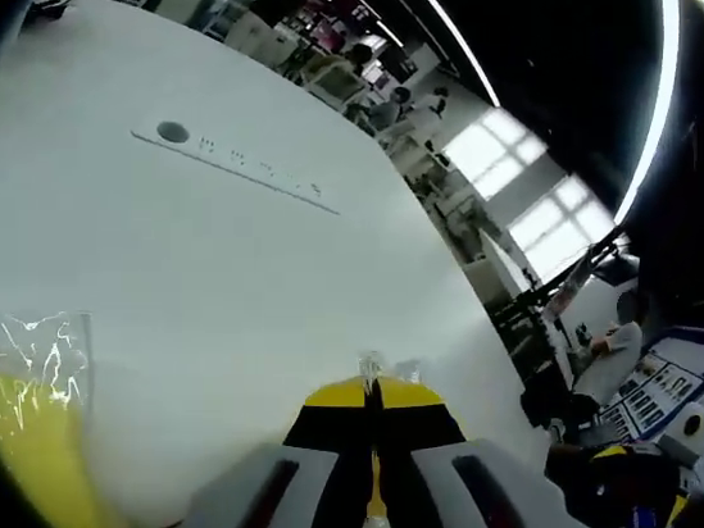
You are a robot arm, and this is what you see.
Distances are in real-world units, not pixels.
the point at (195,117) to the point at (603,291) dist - 494.3 centimeters
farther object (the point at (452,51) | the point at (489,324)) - the point at (452,51)
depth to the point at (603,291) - 289.6 centimeters
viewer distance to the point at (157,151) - 19.8 centimeters
